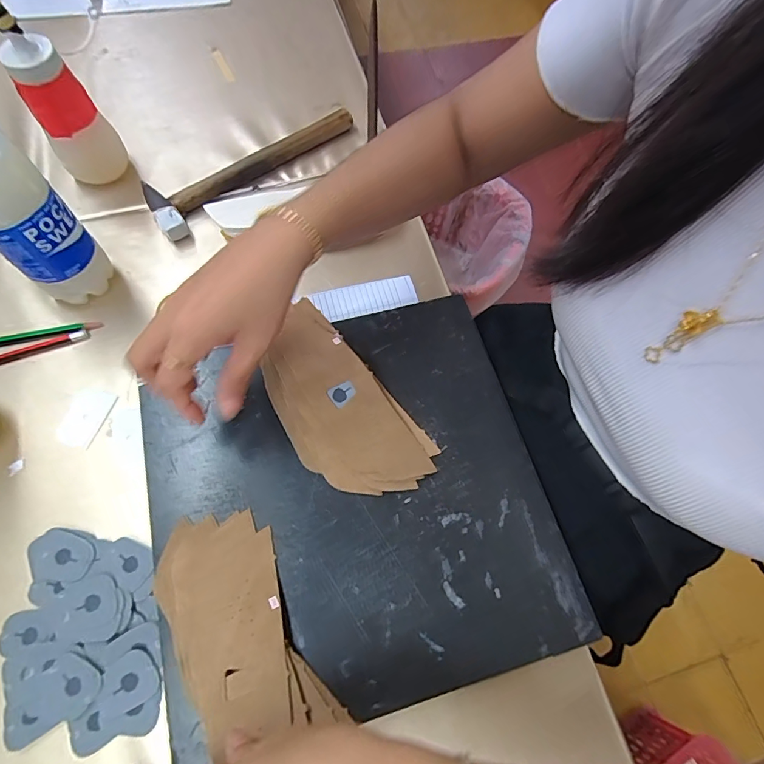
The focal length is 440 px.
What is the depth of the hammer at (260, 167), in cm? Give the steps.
Edges: (145, 204), (352, 127)
Physical size across the view ≈ 25.0 cm
Size in pixels = sqrt((352 - 145)^2 + (204 - 127)^2) = 221 px
Distance = focal length * physical size / size in pixels = 440 * 25.0 / 221 = 49.8 cm
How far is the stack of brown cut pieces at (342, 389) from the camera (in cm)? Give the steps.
Edges: (277, 335), (412, 490)
Physical size across the view ≈ 16.8 cm
Size in pixels = sqrt((412 - 277)^2 + (490 - 335)^2) = 206 px
Distance = focal length * physical size / size in pixels = 440 * 16.8 / 206 = 35.9 cm
